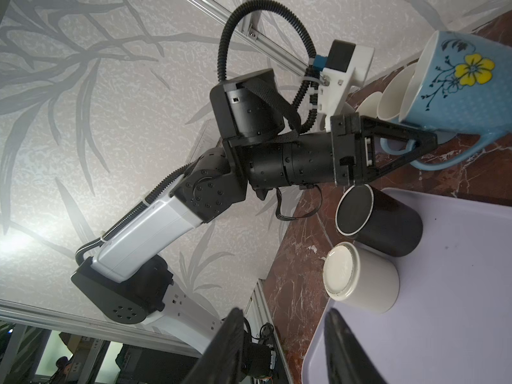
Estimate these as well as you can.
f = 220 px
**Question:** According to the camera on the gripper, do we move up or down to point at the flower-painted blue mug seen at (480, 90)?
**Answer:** up

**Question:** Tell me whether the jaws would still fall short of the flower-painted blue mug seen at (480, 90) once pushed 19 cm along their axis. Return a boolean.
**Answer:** False

